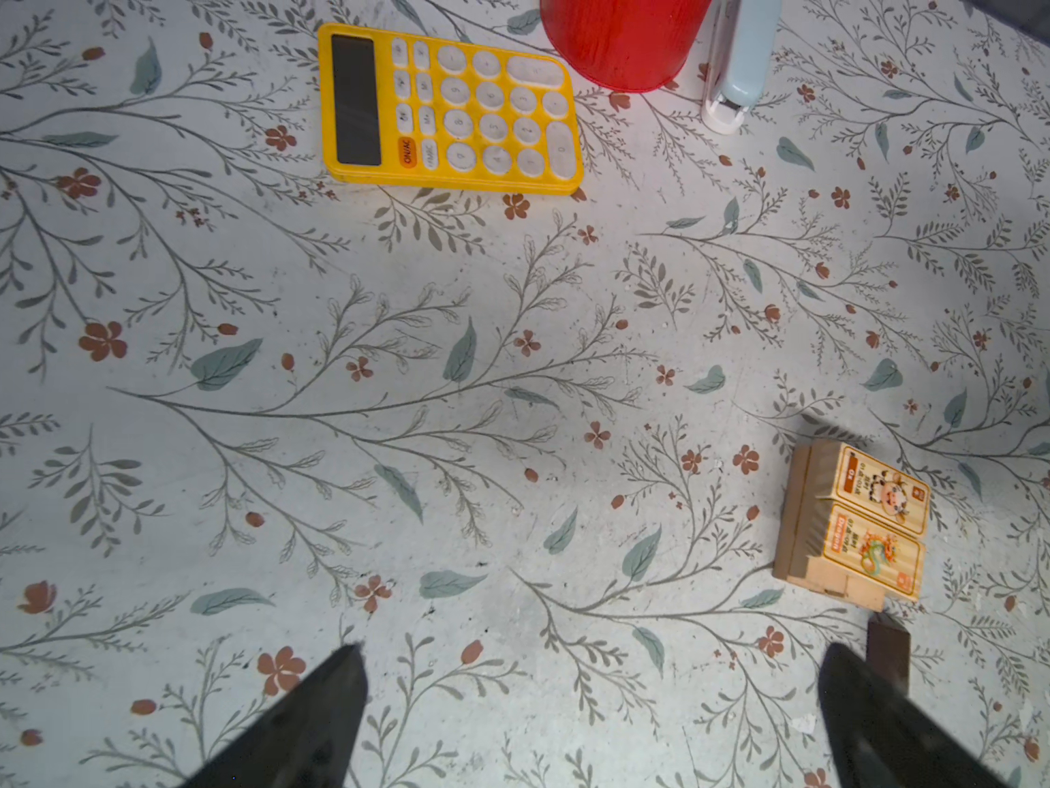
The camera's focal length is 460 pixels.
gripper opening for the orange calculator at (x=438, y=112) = 86 mm.
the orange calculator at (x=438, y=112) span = 139 mm.
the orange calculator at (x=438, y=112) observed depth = 255 mm.
